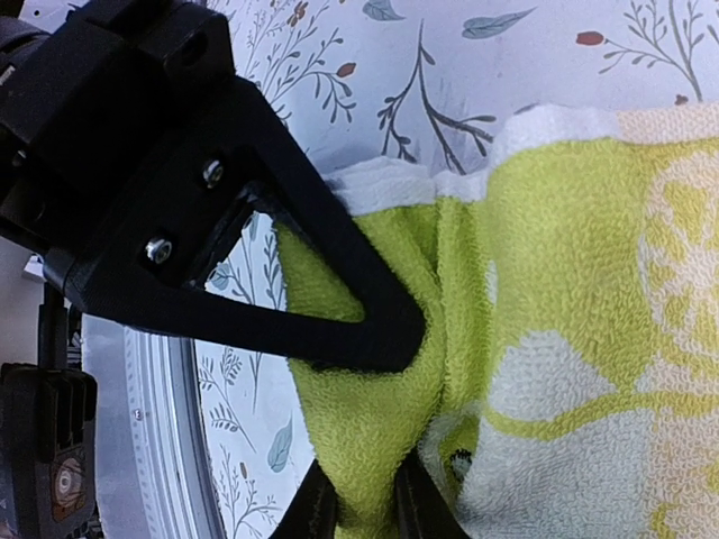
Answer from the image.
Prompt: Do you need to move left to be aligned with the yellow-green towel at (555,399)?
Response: No.

